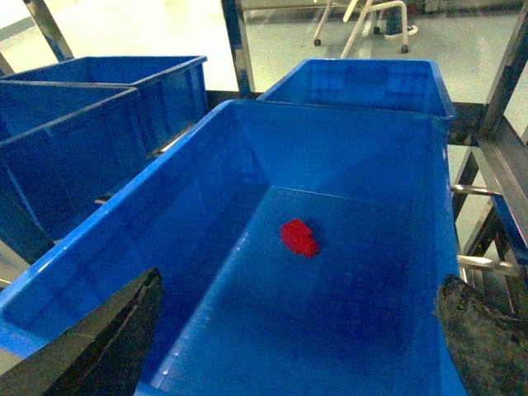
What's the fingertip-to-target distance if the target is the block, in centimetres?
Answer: 37.4 cm
